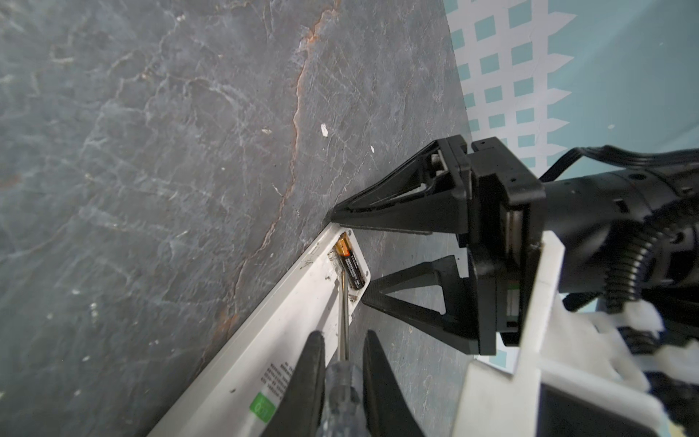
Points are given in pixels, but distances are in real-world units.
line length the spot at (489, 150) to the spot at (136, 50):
0.165 meters.
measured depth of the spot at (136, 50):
0.090 meters.
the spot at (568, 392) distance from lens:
0.072 meters.
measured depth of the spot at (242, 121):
0.122 meters.
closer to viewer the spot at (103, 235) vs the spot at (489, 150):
The spot at (103, 235).
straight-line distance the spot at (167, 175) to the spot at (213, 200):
0.019 meters.
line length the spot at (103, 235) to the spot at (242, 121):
0.070 meters.
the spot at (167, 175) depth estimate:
0.098 meters.
